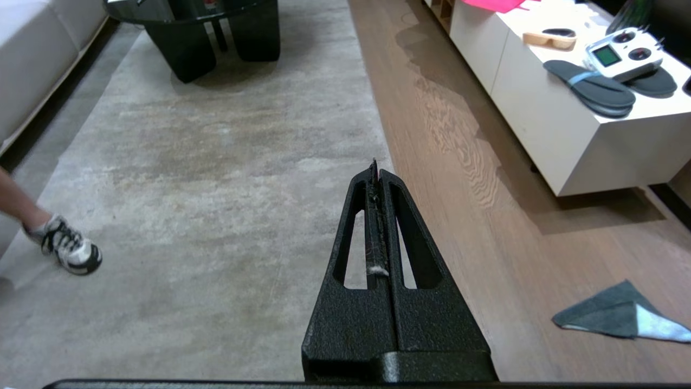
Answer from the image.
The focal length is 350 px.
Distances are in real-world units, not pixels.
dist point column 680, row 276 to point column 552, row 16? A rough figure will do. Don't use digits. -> Nine hundred twenty-one millimetres.
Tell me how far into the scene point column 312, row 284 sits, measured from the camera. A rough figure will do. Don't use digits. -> One thousand seventy-nine millimetres.
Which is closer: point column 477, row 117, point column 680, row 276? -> Point column 680, row 276.
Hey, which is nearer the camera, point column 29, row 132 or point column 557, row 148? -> Point column 557, row 148.
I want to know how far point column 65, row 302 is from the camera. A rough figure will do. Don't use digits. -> One thousand eighty-five millimetres.
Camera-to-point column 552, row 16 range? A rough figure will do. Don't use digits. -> One thousand two hundred ten millimetres.
